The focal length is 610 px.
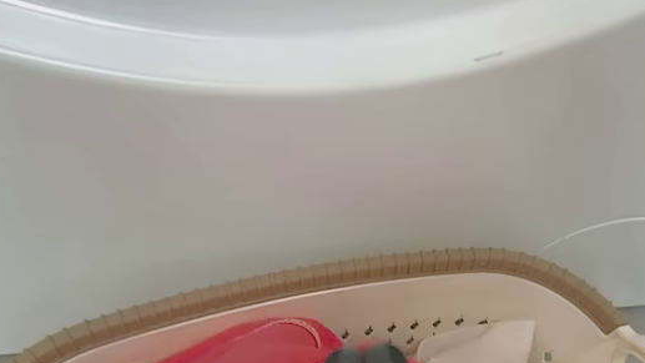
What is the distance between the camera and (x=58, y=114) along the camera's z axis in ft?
0.653

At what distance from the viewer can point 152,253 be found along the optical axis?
0.265 meters

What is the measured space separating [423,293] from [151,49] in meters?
0.153

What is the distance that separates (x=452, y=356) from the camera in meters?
0.289

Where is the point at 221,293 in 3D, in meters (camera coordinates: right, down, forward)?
(-0.041, 0.046, 0.251)

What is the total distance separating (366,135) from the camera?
0.222 m

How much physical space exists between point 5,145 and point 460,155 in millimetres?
156

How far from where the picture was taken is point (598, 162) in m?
0.252

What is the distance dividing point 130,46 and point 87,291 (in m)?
0.135

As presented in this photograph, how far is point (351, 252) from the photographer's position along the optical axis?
284 mm

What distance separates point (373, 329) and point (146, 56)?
15.4 cm

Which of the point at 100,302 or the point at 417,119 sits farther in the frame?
the point at 100,302

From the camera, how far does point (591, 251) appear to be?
0.315 metres

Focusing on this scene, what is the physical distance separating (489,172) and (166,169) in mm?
124

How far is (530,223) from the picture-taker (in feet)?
0.933

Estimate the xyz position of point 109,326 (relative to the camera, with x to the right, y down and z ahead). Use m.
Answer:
(-0.081, 0.056, 0.238)

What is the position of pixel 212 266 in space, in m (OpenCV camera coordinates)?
(-0.049, 0.039, 0.279)

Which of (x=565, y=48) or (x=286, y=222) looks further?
(x=286, y=222)

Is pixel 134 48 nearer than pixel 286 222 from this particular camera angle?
Yes

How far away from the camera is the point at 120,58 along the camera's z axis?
194 mm

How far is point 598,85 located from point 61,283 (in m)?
0.233
